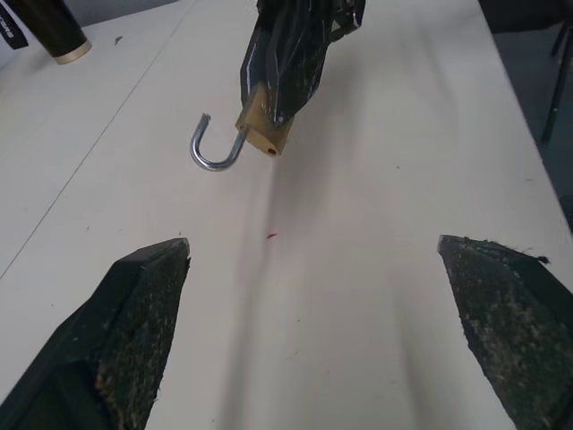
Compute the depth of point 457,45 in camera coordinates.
0.285 metres
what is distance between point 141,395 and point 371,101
0.254 metres
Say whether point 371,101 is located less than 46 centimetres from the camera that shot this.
Yes
